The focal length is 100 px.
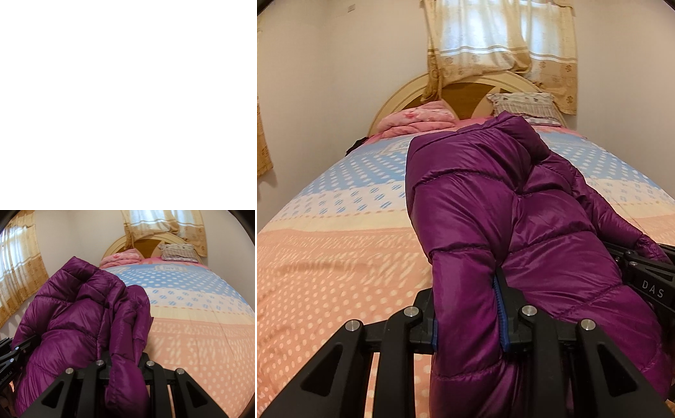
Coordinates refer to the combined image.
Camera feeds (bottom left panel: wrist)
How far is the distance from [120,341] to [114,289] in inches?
3.07

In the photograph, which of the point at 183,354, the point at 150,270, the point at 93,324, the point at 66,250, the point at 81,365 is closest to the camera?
the point at 81,365

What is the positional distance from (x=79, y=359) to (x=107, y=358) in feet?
0.100

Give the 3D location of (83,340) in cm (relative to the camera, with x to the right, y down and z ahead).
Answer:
(-4.7, 2.7, 9.5)

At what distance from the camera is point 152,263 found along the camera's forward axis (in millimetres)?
1046

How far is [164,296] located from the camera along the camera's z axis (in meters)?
0.397

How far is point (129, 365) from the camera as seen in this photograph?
0.065m

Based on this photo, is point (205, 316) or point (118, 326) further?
point (205, 316)

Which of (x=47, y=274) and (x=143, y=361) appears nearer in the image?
(x=143, y=361)

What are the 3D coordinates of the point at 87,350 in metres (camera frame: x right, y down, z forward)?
(-0.041, 0.038, 0.092)

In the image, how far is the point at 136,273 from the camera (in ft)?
2.440

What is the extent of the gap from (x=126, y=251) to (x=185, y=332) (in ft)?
5.237

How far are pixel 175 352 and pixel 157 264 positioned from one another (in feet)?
3.401

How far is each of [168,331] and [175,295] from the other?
217 millimetres

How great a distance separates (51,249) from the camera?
1101mm

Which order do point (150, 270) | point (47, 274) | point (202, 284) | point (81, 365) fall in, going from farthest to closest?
point (47, 274) > point (150, 270) > point (202, 284) > point (81, 365)

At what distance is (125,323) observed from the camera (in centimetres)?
10.0

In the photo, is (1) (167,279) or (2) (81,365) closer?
(2) (81,365)

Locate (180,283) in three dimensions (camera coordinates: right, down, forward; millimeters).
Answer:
(298, -174, 489)

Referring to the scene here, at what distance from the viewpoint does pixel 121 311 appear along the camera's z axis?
114 mm

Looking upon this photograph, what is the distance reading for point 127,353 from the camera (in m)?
0.075

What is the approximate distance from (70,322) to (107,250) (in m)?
1.949

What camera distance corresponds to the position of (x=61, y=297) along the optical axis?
0.134 m
